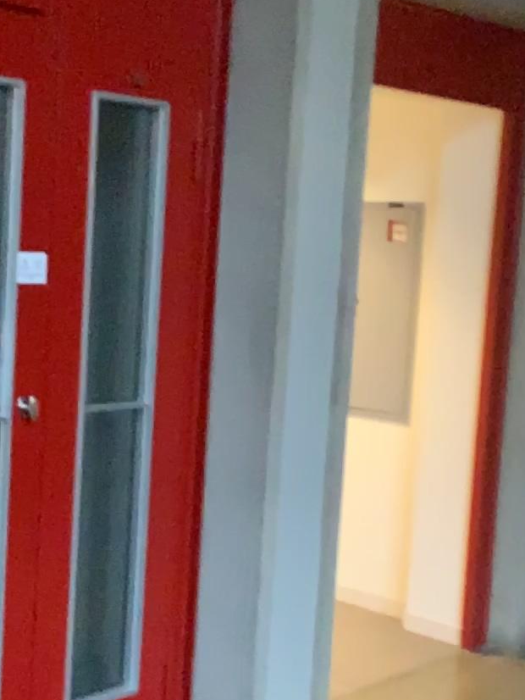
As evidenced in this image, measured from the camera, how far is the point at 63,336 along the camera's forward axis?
11.8ft

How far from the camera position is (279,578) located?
4.15 m

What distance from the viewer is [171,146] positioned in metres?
3.91

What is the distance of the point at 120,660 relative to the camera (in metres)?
3.99

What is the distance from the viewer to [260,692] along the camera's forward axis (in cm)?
416

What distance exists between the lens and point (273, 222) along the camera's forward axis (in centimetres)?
402

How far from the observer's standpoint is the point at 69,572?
3796mm

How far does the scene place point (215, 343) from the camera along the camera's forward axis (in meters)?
4.02

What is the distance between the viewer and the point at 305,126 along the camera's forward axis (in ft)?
13.0
